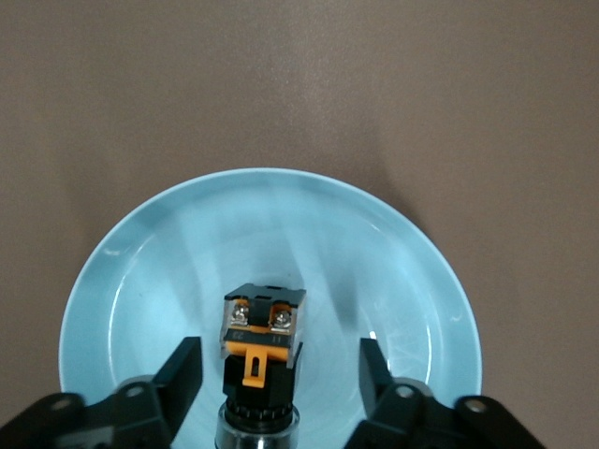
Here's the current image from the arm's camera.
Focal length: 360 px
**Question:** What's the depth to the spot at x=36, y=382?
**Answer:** Around 18.5 cm.

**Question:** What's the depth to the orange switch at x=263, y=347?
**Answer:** Around 14.0 cm.

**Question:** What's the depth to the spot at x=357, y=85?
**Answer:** Around 16.2 cm.

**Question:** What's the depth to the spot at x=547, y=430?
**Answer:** Around 18.3 cm.

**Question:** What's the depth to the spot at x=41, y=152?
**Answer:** Around 16.8 cm.

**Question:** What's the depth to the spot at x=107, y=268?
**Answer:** Around 16.1 cm.

